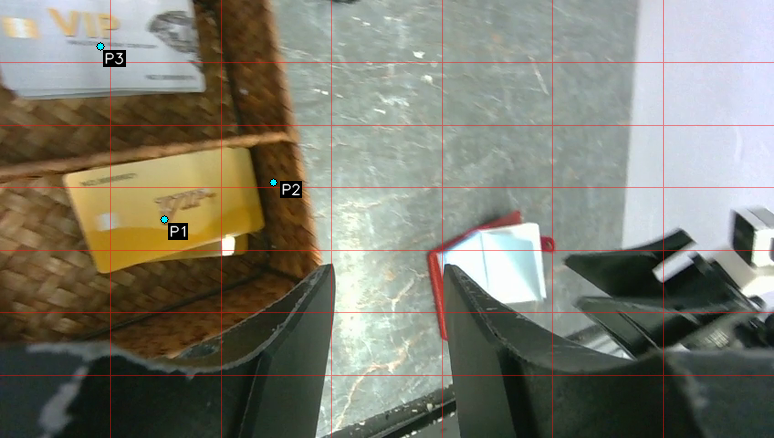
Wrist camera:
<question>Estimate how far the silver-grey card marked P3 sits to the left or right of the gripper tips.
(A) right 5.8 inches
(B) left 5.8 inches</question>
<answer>(B)</answer>
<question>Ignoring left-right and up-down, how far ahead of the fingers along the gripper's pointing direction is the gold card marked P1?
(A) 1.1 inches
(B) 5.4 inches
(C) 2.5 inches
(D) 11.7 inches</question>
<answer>(C)</answer>
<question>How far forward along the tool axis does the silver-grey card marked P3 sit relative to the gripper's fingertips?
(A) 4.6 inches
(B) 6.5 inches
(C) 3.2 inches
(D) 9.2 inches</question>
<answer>(A)</answer>
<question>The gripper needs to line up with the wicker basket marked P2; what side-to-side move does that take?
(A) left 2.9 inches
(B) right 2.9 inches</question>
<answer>(A)</answer>
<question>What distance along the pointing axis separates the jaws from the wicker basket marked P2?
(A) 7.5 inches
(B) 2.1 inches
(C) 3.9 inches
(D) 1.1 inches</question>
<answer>(C)</answer>
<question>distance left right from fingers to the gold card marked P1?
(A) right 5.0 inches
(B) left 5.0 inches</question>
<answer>(B)</answer>
